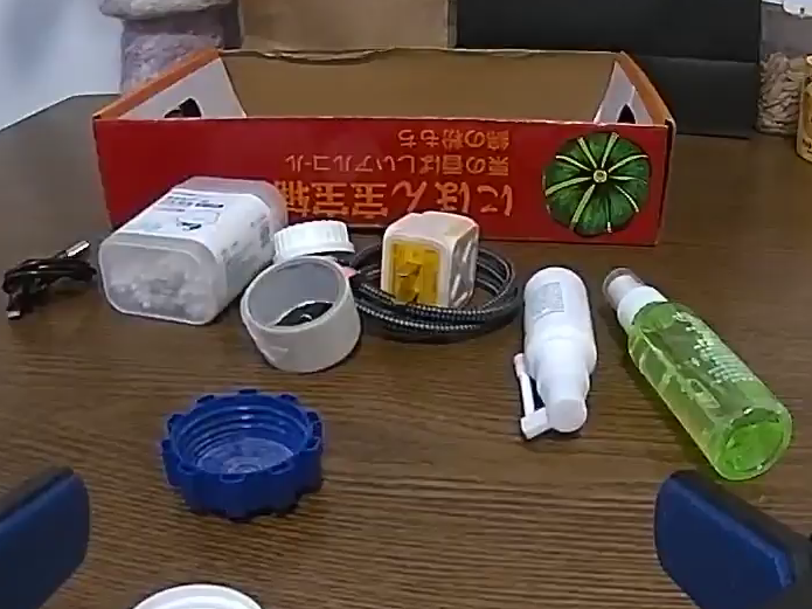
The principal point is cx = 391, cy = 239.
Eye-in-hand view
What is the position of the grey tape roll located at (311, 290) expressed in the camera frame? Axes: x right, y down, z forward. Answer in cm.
(-2.9, 0.8, 38.5)
